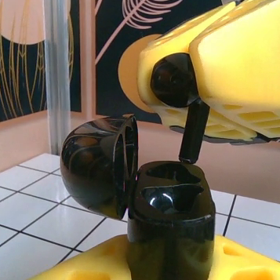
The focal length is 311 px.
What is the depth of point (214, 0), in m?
0.638
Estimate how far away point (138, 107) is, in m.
0.758
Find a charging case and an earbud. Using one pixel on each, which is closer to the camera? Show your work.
Charging case: pixel (168, 227), depth ≈ 6.3 cm
Earbud: pixel (177, 82), depth ≈ 8.6 cm
Comparison: 6.3 < 8.6
Closer: charging case
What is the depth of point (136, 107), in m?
0.760
